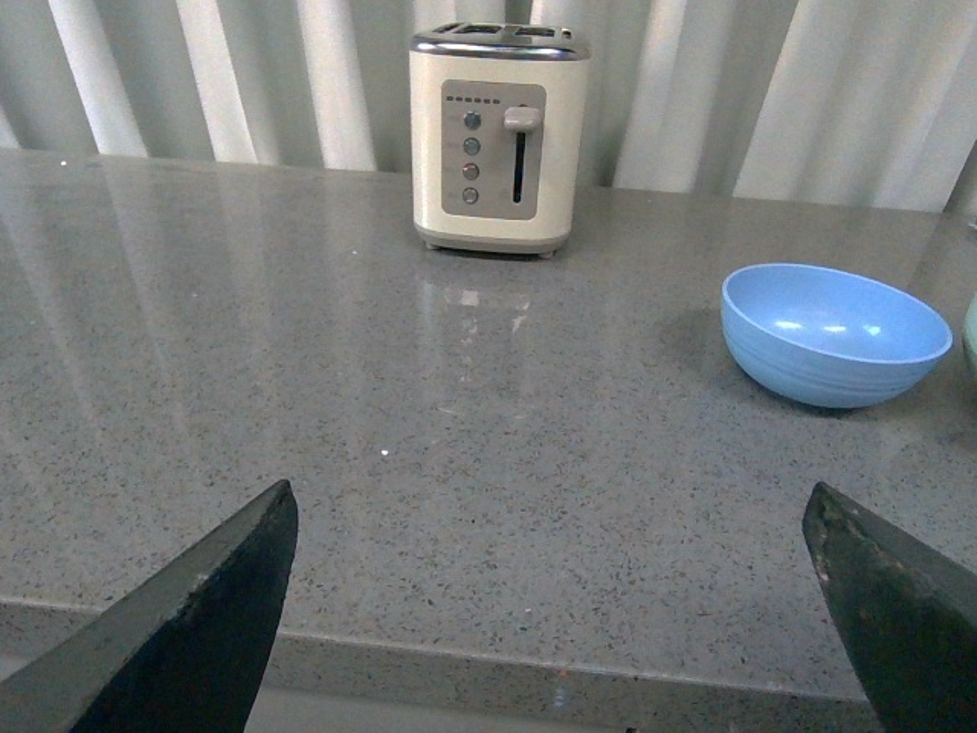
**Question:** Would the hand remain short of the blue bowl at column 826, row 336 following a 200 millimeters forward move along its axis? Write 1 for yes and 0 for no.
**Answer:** 1

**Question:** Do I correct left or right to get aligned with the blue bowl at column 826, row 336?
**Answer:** right

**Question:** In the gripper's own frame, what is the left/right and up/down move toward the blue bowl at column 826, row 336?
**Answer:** 234 millimeters right and 123 millimeters down

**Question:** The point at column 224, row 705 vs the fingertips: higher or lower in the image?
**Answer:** lower

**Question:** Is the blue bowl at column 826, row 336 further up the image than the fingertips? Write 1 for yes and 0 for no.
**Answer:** 1

